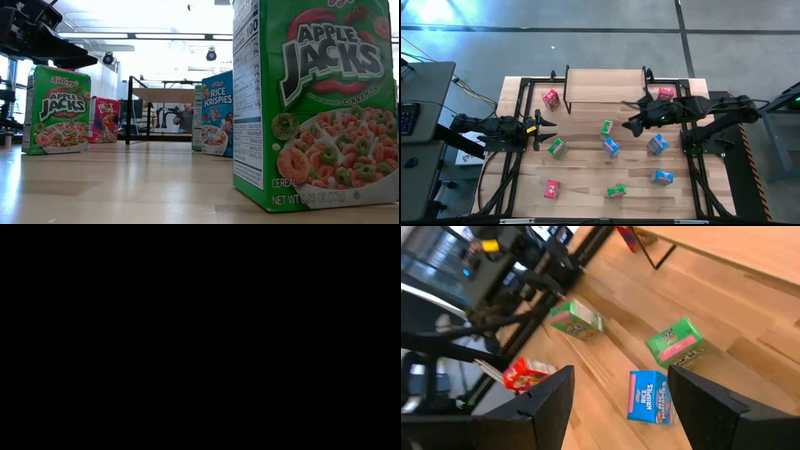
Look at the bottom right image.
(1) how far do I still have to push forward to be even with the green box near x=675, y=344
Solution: Estimated 16.5 centimetres.
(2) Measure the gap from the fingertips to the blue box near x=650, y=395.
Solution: The fingertips are 18.5 centimetres from the blue box near x=650, y=395.
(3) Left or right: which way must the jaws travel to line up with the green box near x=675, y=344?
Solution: Right.
